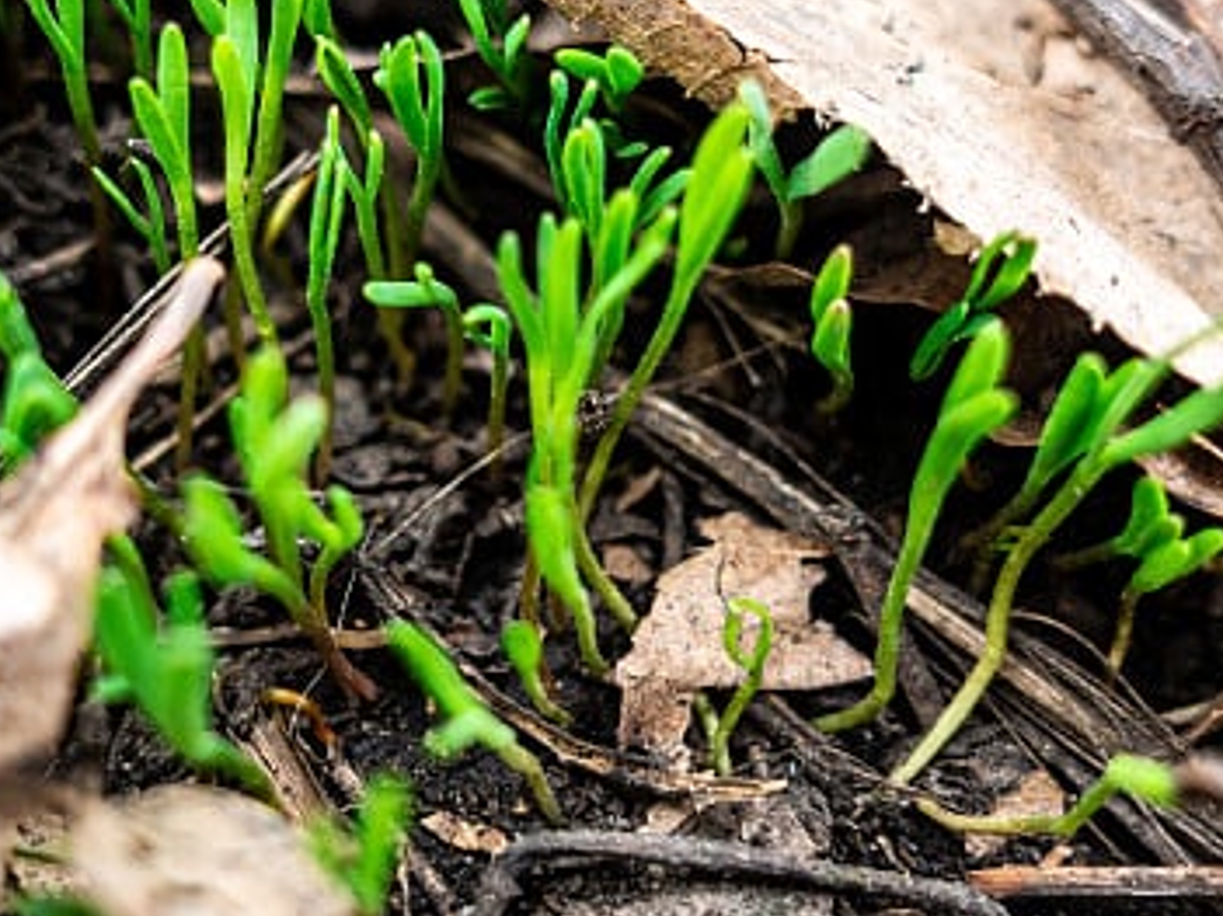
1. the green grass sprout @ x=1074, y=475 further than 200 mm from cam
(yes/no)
no
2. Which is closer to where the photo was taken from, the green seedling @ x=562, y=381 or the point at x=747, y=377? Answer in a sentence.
Depth-wise, of the green seedling @ x=562, y=381 and the point at x=747, y=377, the nearer is the green seedling @ x=562, y=381.
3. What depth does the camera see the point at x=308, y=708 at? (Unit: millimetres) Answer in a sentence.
From the lens, the point at x=308, y=708 is about 106 mm away.
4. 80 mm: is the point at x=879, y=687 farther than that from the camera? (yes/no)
yes
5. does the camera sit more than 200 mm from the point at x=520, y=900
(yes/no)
no
